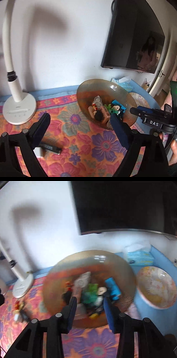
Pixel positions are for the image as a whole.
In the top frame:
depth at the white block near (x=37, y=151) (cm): 13.7
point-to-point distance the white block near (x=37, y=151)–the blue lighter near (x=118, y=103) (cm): 37.3
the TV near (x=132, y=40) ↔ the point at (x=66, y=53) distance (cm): 32.5
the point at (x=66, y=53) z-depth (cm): 33.4
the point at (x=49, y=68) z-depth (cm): 33.5
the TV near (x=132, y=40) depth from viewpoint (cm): 32.5
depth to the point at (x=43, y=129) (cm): 7.7
